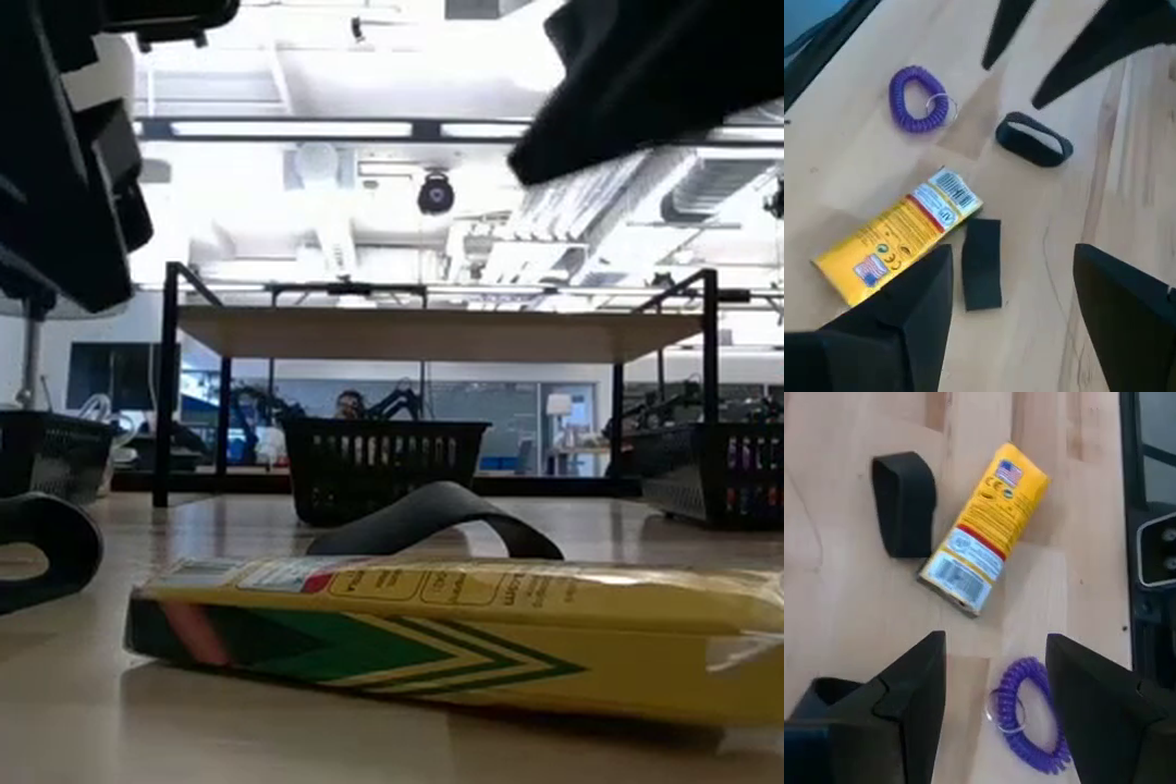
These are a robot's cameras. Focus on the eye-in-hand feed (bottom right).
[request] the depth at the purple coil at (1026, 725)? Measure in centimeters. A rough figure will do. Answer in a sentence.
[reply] From the viewpoint of this photo, the purple coil at (1026, 725) is 19 cm away.
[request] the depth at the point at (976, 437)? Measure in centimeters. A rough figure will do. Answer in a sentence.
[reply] From the viewpoint of this photo, the point at (976, 437) is 21 cm away.
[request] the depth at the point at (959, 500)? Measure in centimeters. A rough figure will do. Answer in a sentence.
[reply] From the viewpoint of this photo, the point at (959, 500) is 20 cm away.
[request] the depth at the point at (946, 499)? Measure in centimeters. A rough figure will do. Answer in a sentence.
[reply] From the viewpoint of this photo, the point at (946, 499) is 20 cm away.
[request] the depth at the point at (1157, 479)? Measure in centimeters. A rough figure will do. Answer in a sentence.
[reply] From the viewpoint of this photo, the point at (1157, 479) is 166 cm away.
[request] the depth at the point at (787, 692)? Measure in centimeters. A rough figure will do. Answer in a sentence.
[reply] From the viewpoint of this photo, the point at (787, 692) is 15 cm away.
